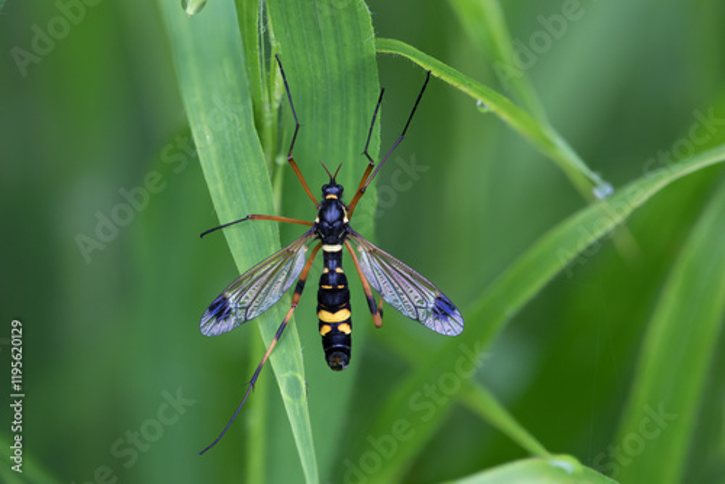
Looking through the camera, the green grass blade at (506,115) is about 0.087 metres away.
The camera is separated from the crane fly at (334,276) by 0.093 metres.
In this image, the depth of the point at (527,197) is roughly 0.123 metres.
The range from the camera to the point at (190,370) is 0.100 metres.
